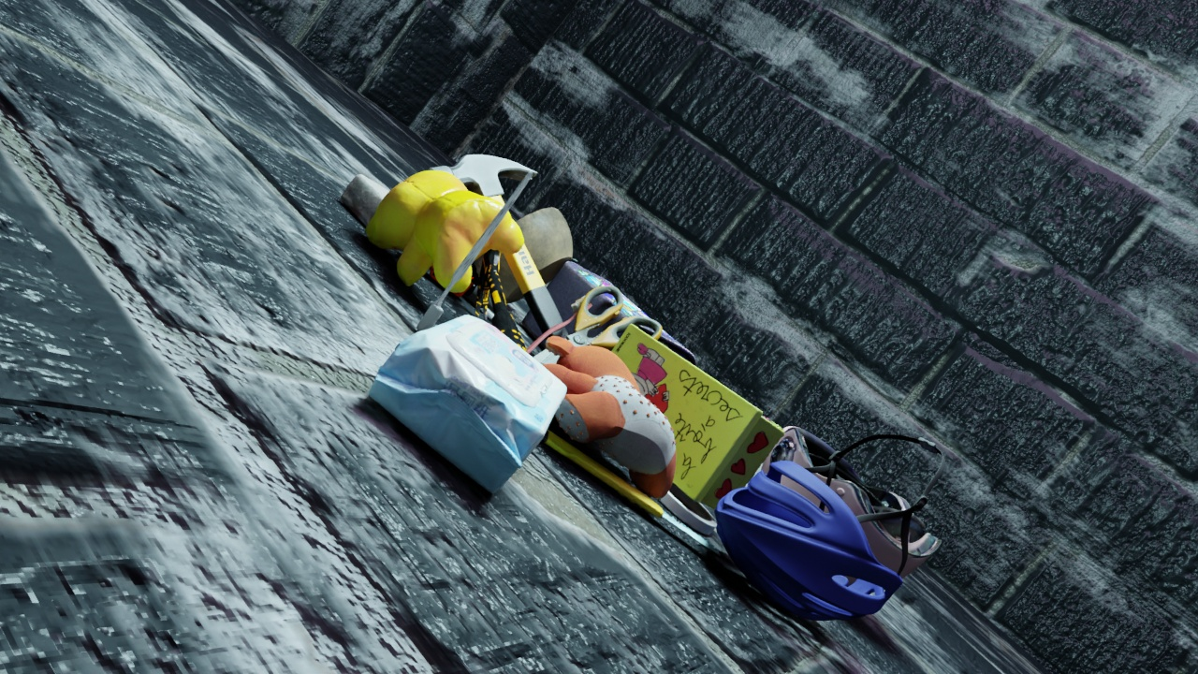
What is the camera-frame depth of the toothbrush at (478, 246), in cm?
78.1
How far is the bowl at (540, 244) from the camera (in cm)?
123.2
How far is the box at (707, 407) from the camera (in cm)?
98.1
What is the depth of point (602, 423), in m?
0.804
